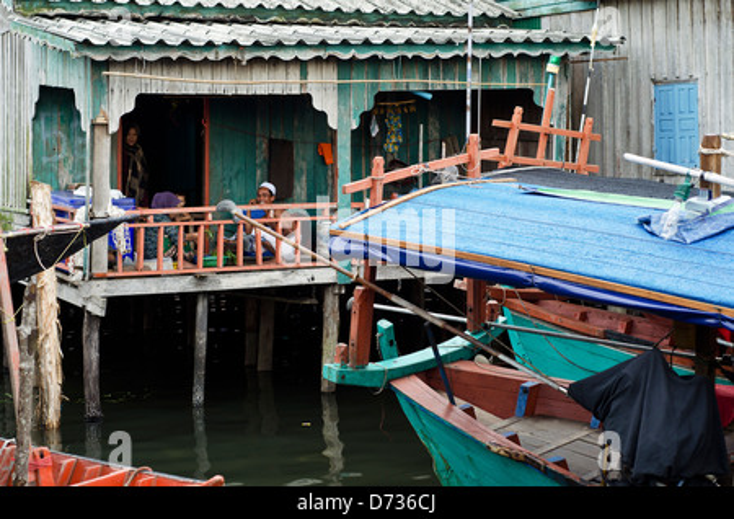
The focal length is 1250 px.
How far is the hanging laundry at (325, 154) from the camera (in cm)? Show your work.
Edges: (324, 142), (326, 165)
Physical size ≈ 34.2 cm
Apparent size = √((326 − 324)² + (165 − 142)²) = 23 px
Depth = focal length × physical size ÷ apparent size = 1250 × 34.2 ÷ 23 = 1858.7 cm
